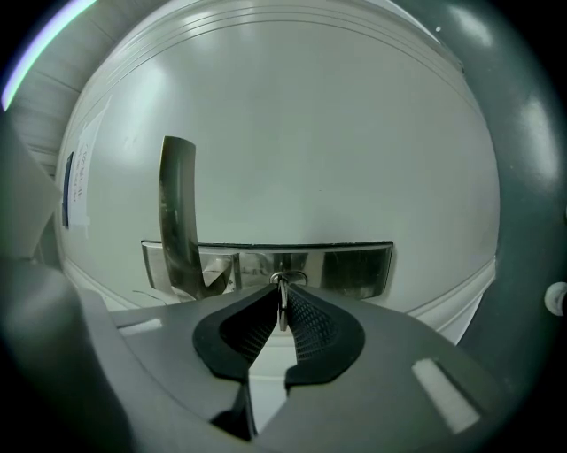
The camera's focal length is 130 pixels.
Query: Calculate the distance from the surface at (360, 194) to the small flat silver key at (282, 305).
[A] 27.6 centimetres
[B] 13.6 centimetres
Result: B
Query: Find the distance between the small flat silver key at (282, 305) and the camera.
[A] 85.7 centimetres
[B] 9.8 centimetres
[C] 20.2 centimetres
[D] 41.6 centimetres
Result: B
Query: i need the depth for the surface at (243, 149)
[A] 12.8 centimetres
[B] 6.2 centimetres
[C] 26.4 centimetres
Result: A
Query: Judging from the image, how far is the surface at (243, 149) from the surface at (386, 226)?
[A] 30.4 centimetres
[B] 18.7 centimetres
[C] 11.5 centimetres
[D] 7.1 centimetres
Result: B
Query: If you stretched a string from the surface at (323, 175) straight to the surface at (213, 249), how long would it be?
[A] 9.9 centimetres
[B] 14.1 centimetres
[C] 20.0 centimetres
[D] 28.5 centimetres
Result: B
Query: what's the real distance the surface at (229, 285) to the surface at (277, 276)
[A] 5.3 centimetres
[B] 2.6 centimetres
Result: A
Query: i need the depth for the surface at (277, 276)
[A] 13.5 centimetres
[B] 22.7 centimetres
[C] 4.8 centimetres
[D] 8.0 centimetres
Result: A
